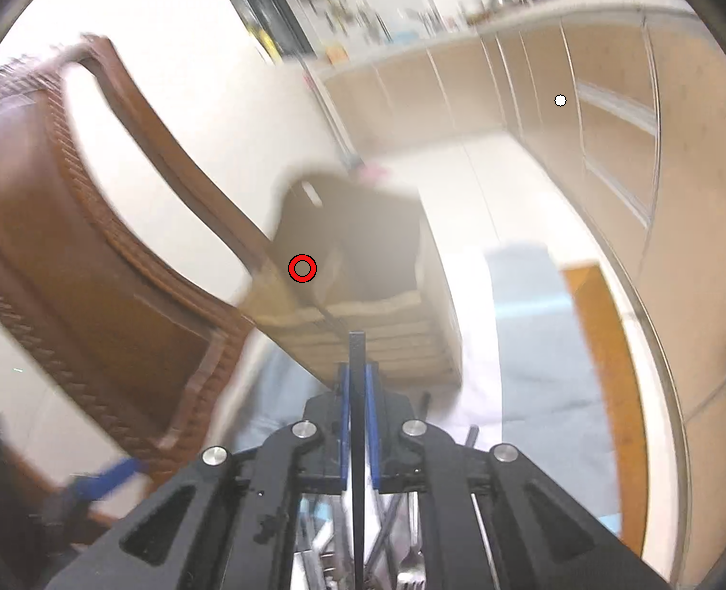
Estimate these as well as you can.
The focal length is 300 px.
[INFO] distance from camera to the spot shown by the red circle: 259 millimeters
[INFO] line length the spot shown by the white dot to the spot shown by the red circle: 1062 millimeters
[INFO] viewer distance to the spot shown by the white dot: 676 millimeters
